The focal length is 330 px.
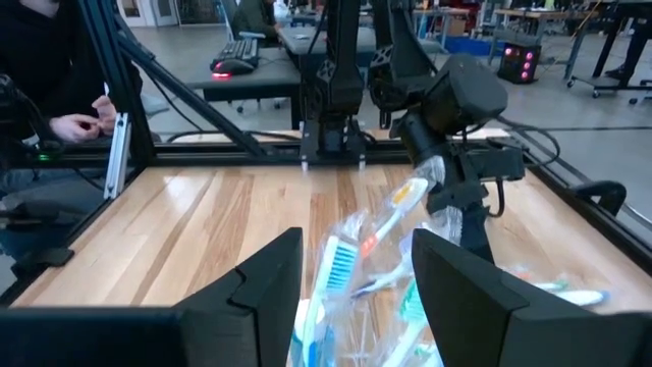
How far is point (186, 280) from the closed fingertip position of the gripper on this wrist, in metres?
0.331

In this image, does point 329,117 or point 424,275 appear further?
point 329,117

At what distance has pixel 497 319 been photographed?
0.060 meters

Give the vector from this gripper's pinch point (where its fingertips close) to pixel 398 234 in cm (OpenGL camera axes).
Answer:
(8.7, -4.9, -33.6)

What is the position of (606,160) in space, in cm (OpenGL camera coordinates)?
(213.9, 18.2, -250.3)

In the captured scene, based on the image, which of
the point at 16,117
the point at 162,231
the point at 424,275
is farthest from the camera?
the point at 16,117

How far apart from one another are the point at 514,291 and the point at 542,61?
5.848 m

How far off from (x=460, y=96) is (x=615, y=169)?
2842 mm

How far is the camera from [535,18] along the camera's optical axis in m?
4.550

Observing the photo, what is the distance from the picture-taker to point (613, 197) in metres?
0.490

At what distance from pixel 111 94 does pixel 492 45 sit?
5.489m

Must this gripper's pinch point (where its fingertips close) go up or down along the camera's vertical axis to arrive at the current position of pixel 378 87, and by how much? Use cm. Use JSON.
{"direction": "up", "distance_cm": 14.5}

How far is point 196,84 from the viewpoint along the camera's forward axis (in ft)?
2.929

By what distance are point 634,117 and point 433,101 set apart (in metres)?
4.178

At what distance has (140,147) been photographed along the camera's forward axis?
59.9 centimetres

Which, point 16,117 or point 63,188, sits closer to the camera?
point 16,117

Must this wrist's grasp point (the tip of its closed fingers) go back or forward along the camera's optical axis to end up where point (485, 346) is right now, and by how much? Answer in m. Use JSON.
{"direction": "back", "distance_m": 0.045}

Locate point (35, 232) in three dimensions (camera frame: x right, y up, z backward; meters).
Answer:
(-0.848, -0.141, -0.955)

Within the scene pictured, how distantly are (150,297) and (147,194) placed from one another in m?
0.231

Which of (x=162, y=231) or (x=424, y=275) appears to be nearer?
(x=424, y=275)

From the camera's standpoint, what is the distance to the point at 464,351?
73mm

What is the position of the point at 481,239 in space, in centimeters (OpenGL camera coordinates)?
(17.2, -6.1, -36.7)

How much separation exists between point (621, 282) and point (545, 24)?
5.352 meters

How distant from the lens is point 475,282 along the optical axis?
68 mm

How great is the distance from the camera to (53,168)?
24.56 inches

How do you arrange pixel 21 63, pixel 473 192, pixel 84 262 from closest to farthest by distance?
pixel 473 192 < pixel 84 262 < pixel 21 63

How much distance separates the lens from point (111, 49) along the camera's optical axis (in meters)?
0.508
